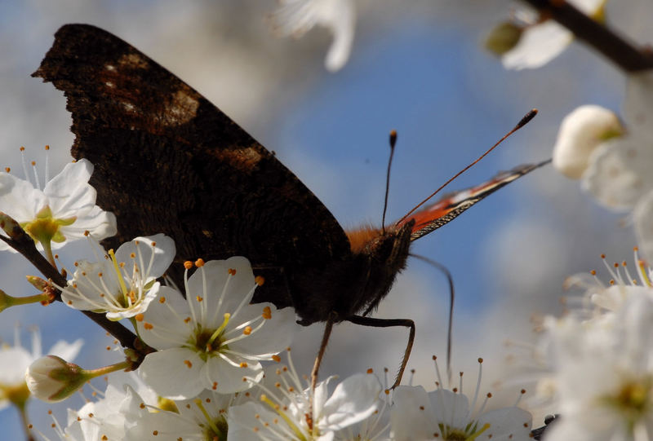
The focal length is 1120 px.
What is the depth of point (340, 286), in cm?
9.2
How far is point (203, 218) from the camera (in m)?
0.092
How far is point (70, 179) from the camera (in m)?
0.092
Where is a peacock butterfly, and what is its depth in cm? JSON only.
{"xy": [224, 183], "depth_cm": 9.2}
